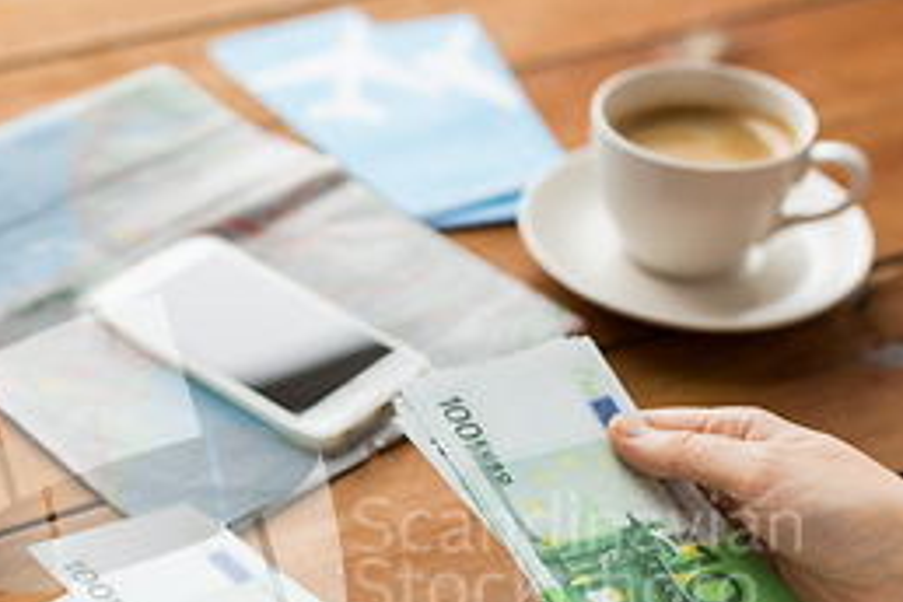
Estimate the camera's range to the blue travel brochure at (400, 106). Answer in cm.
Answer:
around 75.8 centimetres
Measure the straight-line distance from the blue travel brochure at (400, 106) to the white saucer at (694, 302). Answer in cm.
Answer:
around 18.4 centimetres
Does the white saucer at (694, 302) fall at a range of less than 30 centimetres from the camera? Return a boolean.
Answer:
false
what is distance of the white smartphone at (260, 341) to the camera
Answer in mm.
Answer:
around 617 millimetres
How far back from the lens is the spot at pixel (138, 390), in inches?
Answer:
around 23.9 inches
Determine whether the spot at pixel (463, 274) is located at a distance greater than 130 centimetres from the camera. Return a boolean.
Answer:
false
